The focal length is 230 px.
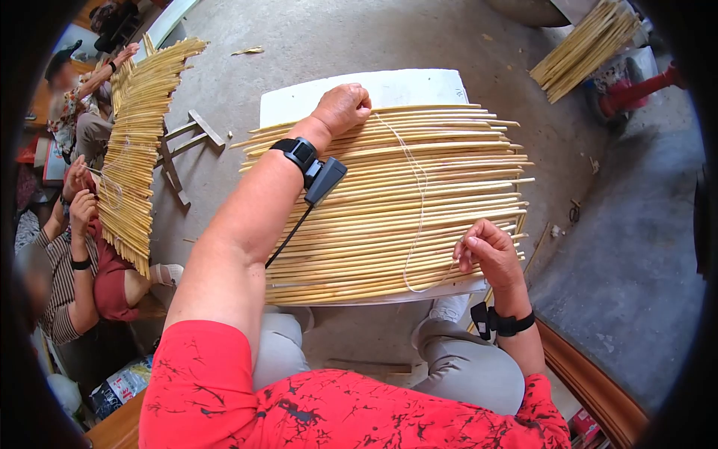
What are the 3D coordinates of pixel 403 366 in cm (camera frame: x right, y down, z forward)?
(14.4, 48.2, 64.7)

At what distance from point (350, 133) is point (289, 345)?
1.145ft

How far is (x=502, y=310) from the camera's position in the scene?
0.963 ft

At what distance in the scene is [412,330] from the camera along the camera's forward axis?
0.632 metres

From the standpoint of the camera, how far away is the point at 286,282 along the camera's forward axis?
404 millimetres

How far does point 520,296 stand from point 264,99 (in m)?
0.578

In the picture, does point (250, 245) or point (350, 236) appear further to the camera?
point (350, 236)

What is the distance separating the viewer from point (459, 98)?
356 millimetres

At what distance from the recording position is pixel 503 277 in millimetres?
278

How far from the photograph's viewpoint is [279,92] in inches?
15.23

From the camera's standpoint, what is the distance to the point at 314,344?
0.667 meters

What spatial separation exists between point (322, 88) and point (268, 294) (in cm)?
41.0

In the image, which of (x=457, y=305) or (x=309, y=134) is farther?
(x=457, y=305)

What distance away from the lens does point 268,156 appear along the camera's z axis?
253 millimetres

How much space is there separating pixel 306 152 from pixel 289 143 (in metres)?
0.024

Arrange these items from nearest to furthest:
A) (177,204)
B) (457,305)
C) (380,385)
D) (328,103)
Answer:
(380,385) → (328,103) → (457,305) → (177,204)

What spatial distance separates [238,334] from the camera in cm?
15.7

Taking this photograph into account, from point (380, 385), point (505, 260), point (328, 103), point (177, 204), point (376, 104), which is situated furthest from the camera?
point (177, 204)

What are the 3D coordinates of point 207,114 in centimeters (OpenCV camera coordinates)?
(-58.1, -40.5, 65.9)

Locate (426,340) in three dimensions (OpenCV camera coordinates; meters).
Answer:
(0.161, 0.290, 0.492)

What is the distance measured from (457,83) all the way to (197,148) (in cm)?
84.7

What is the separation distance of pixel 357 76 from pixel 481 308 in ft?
1.572

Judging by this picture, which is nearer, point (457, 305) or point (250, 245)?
point (250, 245)
